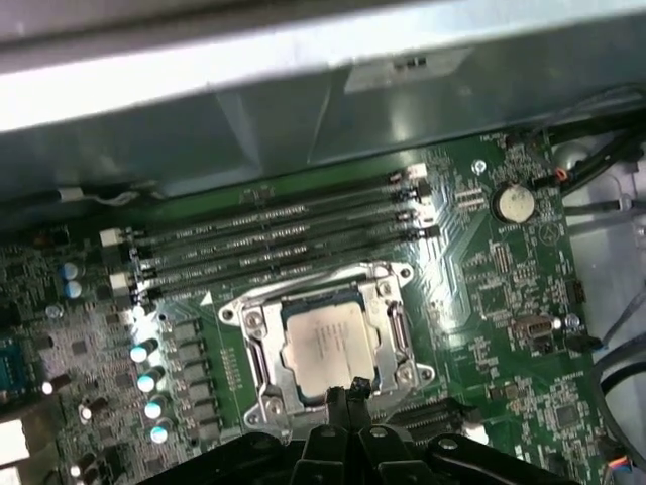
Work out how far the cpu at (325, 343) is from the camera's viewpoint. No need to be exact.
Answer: It's 20 cm away.
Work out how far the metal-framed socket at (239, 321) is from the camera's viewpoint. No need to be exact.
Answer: It's 20 cm away.
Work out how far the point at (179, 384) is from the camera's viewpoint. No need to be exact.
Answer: It's 20 cm away.
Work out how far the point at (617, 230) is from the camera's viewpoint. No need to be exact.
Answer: It's 24 cm away.
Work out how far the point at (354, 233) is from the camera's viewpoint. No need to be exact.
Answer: It's 21 cm away.
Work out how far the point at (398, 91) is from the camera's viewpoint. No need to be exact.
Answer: It's 12 cm away.
